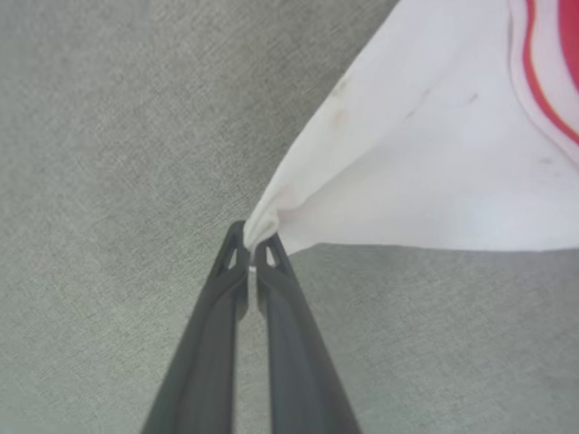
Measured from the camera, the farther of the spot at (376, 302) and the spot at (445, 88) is the spot at (376, 302).
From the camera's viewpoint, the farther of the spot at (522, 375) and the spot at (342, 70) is the spot at (522, 375).
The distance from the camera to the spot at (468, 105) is 11.5 centimeters.
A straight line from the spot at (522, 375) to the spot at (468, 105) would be 12.7 centimeters long.
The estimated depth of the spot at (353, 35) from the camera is 11.4 centimeters.
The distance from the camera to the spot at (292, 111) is 12.3 centimeters.
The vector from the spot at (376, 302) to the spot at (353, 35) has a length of 11.4 centimeters.
